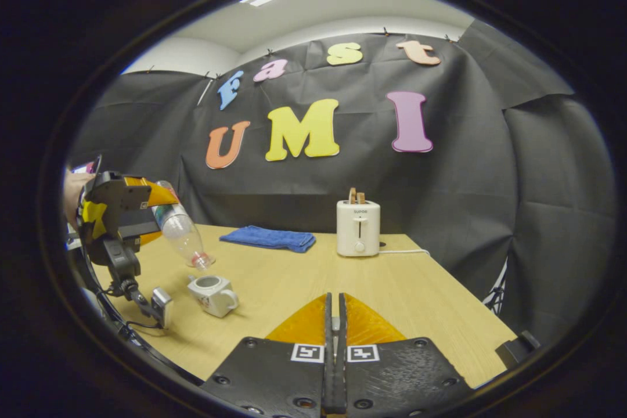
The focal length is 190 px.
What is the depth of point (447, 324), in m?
0.19
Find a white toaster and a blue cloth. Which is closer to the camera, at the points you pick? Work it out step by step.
White toaster: pixel (358, 215), depth ≈ 50.7 cm
Blue cloth: pixel (250, 235), depth ≈ 65.2 cm
Depths: 50.7 < 65.2
Answer: white toaster
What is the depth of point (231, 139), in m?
0.84
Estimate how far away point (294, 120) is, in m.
0.75
